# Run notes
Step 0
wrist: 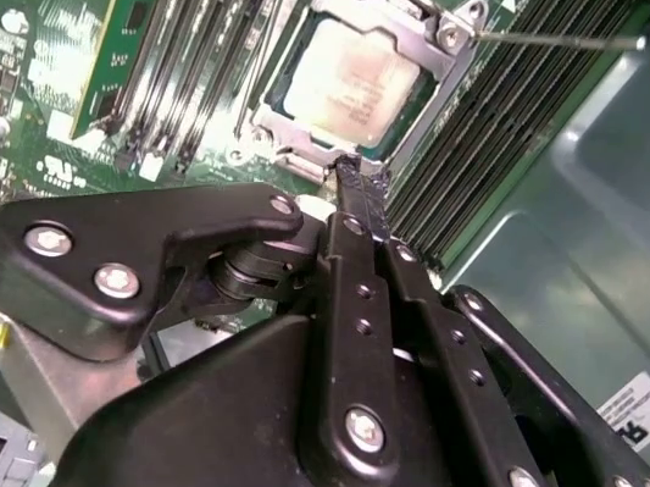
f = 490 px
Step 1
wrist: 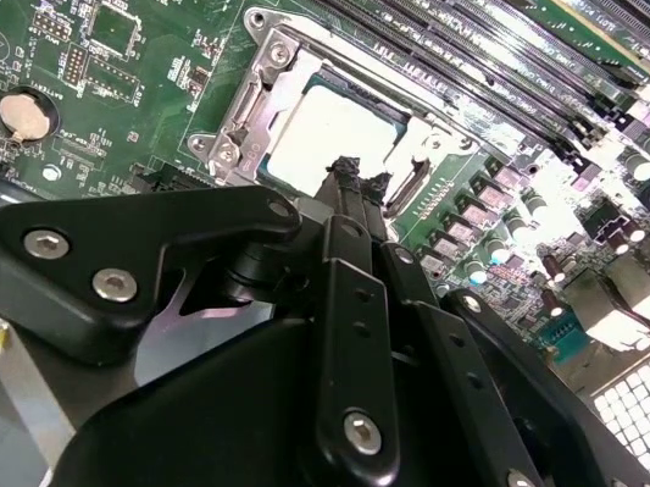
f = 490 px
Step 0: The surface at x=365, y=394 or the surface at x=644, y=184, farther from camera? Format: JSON {"result": "surface at x=644, y=184"}
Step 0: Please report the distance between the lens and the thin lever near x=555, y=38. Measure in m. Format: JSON {"result_m": 0.186}
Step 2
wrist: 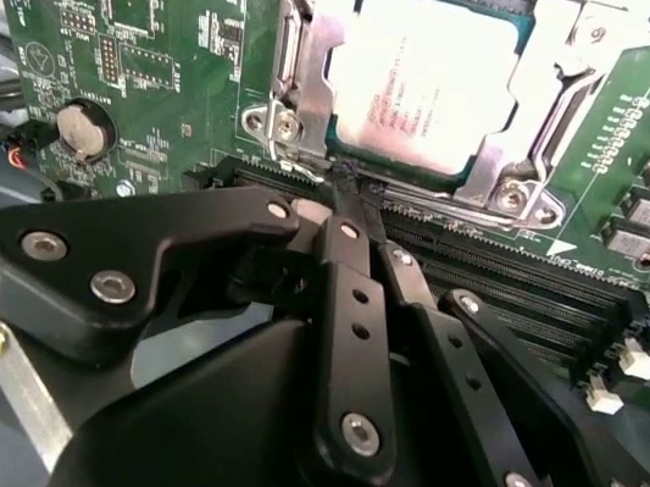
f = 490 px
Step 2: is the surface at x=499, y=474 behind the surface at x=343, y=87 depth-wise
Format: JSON {"result": false}
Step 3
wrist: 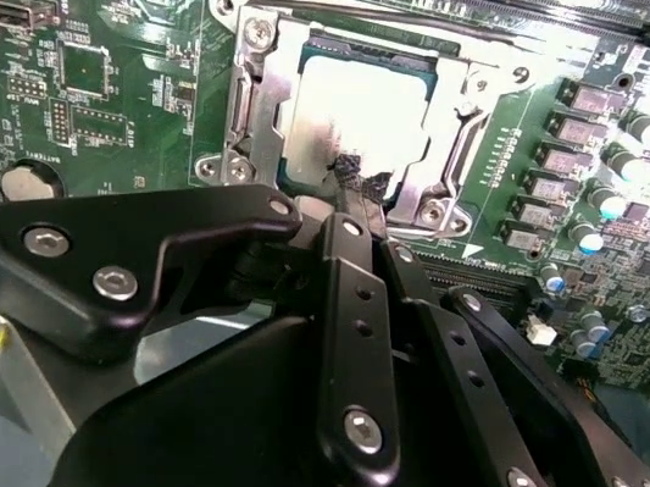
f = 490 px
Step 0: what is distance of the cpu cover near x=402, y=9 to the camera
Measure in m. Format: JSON {"result_m": 0.171}
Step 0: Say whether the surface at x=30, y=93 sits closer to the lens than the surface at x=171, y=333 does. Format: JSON {"result": true}
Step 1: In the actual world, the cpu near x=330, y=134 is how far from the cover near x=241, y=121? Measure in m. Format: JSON {"result_m": 0.035}
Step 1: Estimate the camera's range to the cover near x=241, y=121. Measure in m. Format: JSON {"result_m": 0.187}
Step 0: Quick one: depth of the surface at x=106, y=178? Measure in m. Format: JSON {"result_m": 0.206}
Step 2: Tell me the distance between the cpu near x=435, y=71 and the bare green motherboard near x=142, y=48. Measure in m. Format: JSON {"result_m": 0.094}
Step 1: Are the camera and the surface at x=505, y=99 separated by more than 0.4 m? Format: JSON {"result": false}
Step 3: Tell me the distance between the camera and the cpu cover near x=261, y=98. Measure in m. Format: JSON {"result_m": 0.153}
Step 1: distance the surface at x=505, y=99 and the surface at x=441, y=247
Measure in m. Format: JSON {"result_m": 0.069}
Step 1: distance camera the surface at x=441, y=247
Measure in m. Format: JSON {"result_m": 0.220}
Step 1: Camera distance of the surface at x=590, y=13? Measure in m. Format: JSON {"result_m": 0.163}
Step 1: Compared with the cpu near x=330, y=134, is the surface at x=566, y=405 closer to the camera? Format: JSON {"result": true}
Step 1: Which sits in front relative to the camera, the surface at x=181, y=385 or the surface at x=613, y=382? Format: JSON {"result": "surface at x=181, y=385"}
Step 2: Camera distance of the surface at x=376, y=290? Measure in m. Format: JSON {"result_m": 0.097}
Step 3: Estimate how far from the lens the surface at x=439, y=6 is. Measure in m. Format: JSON {"result_m": 0.140}
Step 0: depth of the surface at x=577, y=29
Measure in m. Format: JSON {"result_m": 0.184}
